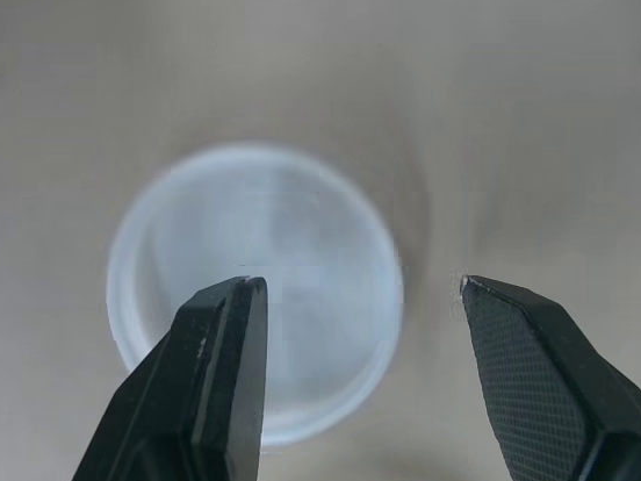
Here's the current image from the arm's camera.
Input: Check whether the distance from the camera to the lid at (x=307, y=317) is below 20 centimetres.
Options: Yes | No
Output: Yes
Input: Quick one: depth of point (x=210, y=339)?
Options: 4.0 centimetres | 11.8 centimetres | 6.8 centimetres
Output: 6.8 centimetres
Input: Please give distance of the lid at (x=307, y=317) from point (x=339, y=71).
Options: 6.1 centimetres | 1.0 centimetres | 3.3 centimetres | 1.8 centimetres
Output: 6.1 centimetres
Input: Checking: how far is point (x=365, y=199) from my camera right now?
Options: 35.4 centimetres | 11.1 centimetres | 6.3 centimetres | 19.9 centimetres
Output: 11.1 centimetres
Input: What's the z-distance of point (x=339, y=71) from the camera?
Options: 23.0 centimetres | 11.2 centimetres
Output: 11.2 centimetres
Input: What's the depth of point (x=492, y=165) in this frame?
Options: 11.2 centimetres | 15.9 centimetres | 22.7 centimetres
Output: 11.2 centimetres
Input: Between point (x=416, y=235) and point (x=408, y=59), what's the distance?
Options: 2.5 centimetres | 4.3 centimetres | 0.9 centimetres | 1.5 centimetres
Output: 4.3 centimetres
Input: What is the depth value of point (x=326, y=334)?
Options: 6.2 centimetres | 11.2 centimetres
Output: 11.2 centimetres
